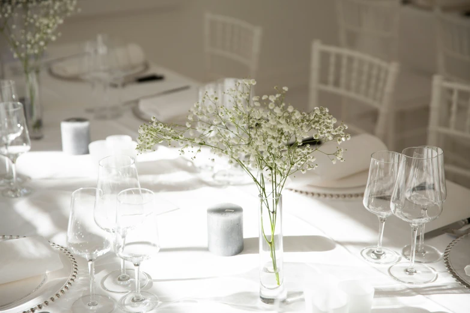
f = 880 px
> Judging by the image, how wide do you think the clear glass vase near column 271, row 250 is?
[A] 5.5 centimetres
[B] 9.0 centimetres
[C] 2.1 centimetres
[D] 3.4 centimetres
[D] 3.4 centimetres
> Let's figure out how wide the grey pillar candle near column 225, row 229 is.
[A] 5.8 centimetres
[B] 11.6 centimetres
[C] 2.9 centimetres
[A] 5.8 centimetres
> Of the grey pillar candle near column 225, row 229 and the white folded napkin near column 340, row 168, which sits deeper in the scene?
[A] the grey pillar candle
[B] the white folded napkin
[B] the white folded napkin
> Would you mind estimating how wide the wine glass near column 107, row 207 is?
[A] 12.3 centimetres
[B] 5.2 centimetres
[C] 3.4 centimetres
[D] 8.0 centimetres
[D] 8.0 centimetres
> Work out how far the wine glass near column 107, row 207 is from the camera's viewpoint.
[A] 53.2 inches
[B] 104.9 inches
[A] 53.2 inches
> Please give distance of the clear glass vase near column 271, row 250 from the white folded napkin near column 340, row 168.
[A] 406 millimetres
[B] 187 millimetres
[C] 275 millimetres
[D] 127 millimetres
[A] 406 millimetres
